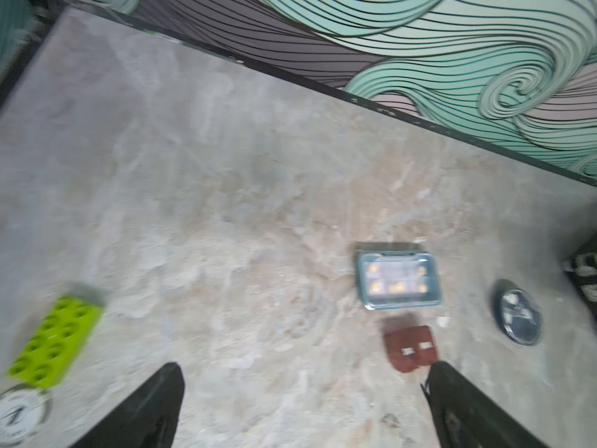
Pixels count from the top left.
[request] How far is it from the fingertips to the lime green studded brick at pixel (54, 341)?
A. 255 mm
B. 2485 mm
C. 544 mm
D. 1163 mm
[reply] A
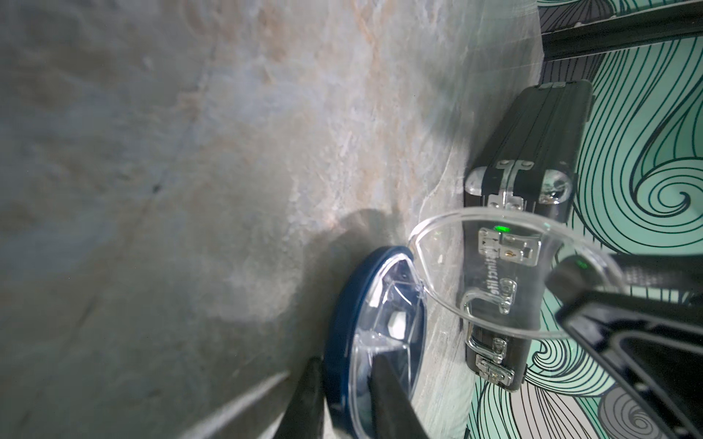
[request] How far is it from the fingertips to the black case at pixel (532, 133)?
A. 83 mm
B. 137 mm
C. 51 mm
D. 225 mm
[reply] D
